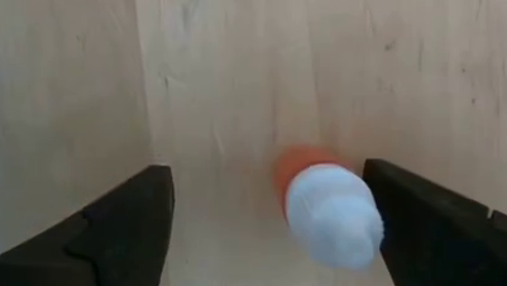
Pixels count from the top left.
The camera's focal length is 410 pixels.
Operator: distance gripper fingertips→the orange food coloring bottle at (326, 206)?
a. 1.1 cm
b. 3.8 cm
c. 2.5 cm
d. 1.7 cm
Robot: b
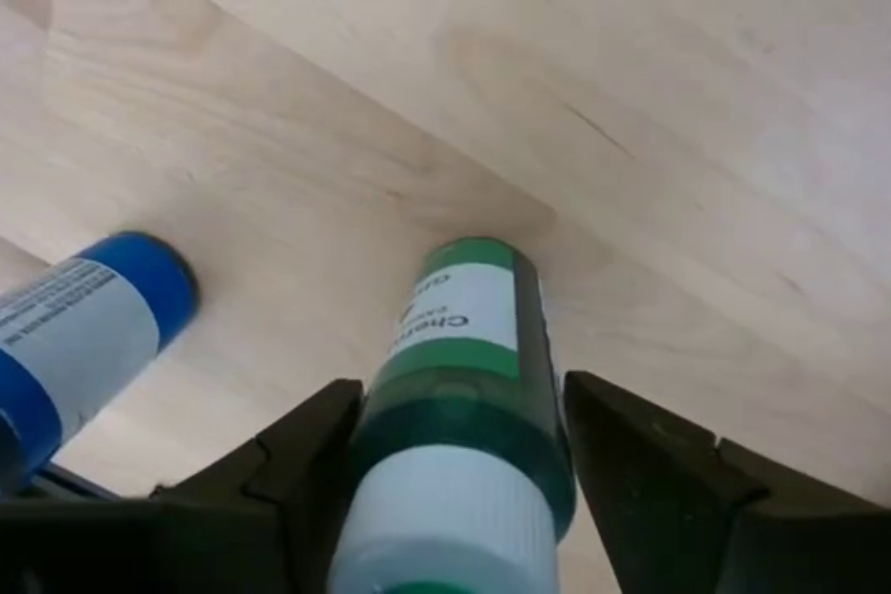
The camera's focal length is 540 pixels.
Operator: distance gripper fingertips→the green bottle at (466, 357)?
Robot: 2.5 cm.
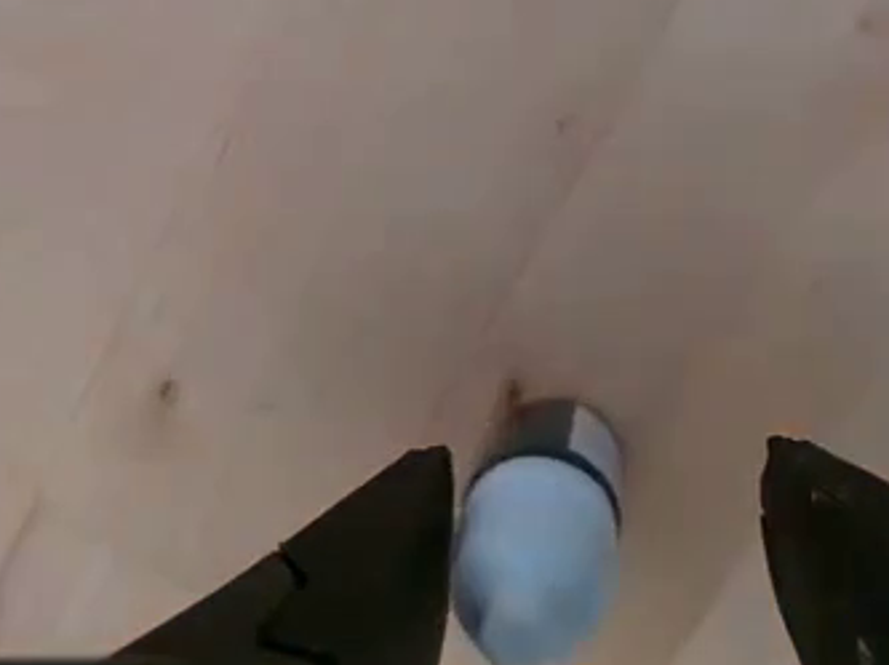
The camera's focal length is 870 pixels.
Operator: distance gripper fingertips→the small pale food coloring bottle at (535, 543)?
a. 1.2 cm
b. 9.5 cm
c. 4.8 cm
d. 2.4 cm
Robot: d
